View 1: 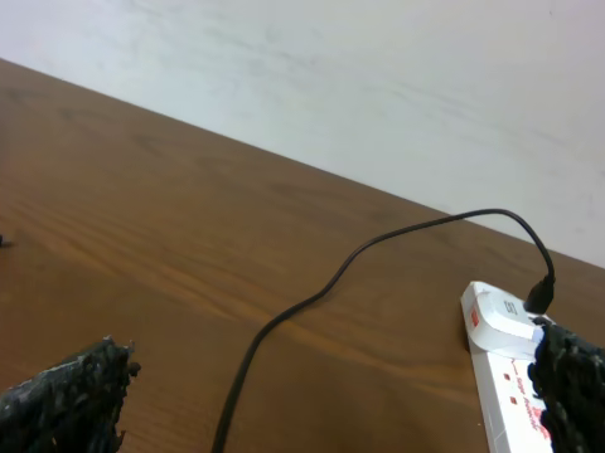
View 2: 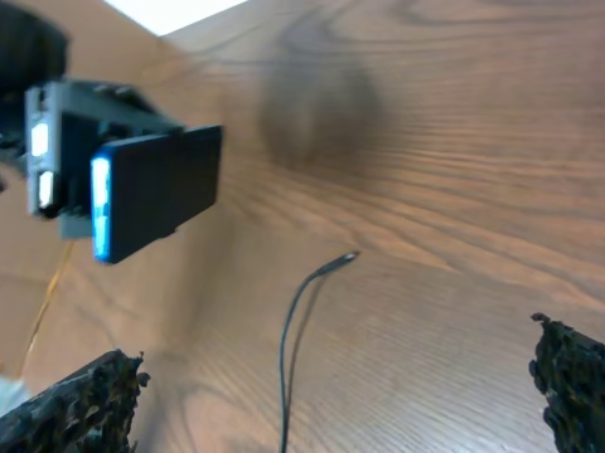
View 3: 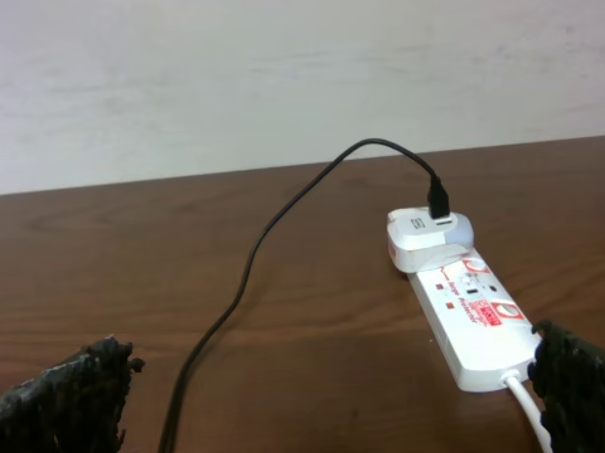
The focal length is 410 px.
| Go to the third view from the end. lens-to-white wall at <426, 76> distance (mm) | 533 |
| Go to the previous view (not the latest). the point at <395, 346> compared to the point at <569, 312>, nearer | point at <569, 312> |
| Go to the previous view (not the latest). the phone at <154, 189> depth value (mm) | 280 |
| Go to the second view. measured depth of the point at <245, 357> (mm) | 413 |
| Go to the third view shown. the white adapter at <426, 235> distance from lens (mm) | 329 |
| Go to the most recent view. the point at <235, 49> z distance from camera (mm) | 536 |
